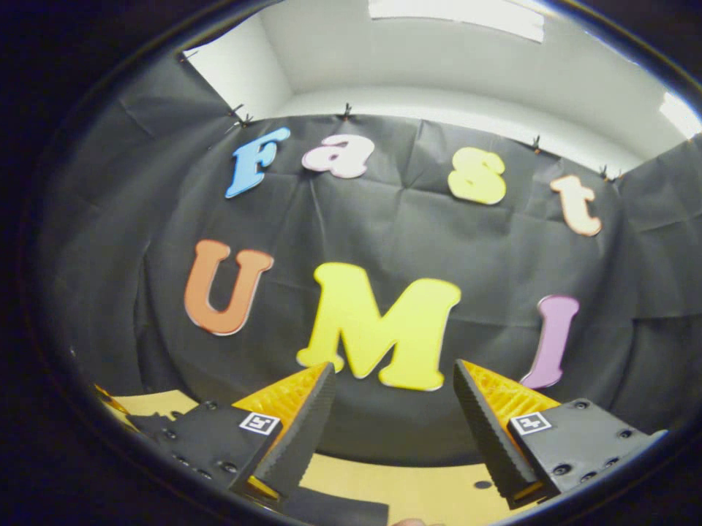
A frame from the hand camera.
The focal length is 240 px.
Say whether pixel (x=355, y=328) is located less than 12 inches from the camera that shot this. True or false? False
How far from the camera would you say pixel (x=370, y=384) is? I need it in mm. Around 531 millimeters
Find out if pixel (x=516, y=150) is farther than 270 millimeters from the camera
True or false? True
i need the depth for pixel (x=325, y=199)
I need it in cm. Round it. Around 70 centimeters
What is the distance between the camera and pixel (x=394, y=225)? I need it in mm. Around 639 millimeters
